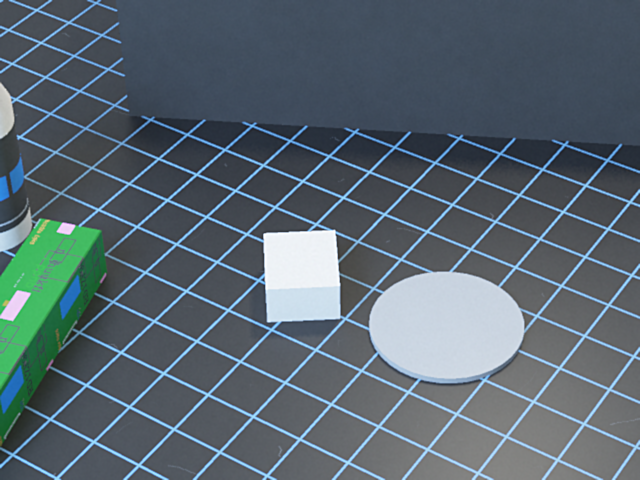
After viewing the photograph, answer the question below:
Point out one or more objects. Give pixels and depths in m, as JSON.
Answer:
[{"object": "coaster", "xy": [446, 327], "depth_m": 1.044}]

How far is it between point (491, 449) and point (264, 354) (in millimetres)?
156

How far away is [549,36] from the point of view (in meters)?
1.137

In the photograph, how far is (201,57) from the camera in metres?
1.183

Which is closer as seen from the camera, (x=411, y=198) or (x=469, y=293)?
(x=469, y=293)

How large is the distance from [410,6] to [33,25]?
1.115ft

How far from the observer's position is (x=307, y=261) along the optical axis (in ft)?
3.470

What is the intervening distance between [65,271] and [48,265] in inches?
0.50

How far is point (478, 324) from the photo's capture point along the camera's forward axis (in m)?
1.046

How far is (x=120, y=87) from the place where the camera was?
125.2 centimetres

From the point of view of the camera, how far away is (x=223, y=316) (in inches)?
41.78

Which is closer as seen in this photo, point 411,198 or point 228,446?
point 228,446

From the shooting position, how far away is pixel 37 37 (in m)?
1.305

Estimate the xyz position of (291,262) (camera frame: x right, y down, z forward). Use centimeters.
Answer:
(-1.8, 1.4, 105.7)

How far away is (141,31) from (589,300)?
14.38 inches

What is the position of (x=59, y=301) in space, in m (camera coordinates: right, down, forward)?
(-0.159, 0.038, 1.025)

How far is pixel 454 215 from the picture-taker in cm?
113.2

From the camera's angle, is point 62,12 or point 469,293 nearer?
point 469,293
